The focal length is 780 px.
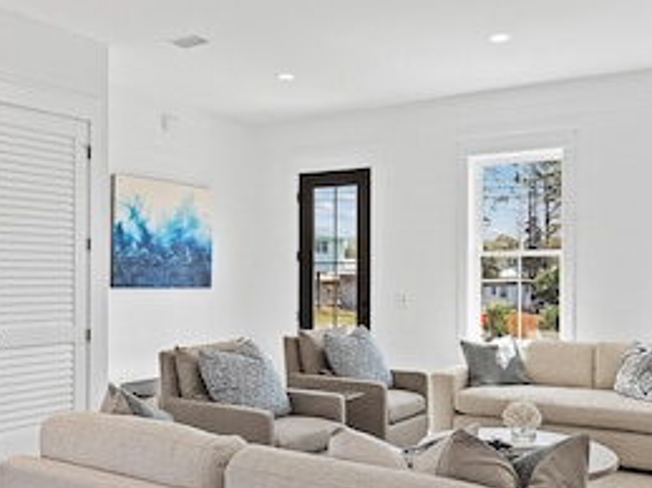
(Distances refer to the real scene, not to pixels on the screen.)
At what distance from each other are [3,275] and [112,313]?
1732mm

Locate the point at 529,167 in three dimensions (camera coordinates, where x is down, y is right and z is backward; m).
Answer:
(-0.61, 1.64, -6.23)

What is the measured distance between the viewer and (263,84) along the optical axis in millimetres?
6111

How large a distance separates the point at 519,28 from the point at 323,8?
120 cm

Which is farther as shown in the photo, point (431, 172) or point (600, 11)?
point (431, 172)

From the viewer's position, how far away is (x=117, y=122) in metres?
6.26

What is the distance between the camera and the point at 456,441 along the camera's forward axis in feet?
6.18

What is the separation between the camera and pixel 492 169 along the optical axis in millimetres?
6424

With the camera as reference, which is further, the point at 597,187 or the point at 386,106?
the point at 386,106

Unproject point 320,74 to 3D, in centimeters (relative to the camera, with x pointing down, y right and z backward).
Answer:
(-125, -3, -580)

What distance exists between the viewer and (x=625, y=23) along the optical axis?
15.0ft

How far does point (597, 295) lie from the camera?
18.7 ft

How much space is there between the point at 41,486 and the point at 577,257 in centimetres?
452

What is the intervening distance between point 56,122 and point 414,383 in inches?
115

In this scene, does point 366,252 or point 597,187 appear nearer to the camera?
point 597,187

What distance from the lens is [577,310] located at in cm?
580

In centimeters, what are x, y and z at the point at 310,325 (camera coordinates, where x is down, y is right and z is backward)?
(78, -14, -734)

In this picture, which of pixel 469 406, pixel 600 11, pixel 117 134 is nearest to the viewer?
pixel 600 11

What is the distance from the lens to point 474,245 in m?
6.41

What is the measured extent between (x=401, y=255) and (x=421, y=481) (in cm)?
502

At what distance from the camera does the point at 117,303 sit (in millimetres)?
6203

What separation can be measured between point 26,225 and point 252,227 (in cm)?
320

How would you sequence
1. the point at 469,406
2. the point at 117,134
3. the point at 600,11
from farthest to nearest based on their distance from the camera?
the point at 117,134, the point at 469,406, the point at 600,11
